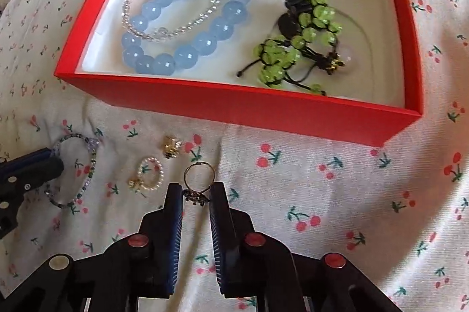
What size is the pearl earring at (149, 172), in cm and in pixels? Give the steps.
True span ≈ 2.4 cm
Endpoints: (138, 192), (157, 160)
Span in the image = √((157 − 138)² + (192 − 160)²) = 37 px
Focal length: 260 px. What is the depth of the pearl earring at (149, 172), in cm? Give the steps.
Distance = focal length × true span / span in the image = 260 × 2.4 / 37 = 16.9 cm
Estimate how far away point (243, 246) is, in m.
0.075
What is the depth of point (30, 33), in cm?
26.6
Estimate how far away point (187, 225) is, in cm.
14.3
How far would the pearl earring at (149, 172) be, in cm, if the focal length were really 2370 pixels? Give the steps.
Distance = focal length × true span / span in the image = 2370 × 2.4 / 37 = 153.7 cm
